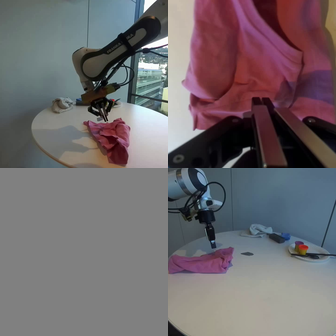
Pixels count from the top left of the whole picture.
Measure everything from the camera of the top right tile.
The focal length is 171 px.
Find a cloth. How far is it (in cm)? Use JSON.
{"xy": [252, 61], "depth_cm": 21.2}
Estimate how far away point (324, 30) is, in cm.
18.8
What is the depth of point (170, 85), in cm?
31.2
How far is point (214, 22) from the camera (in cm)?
19.2
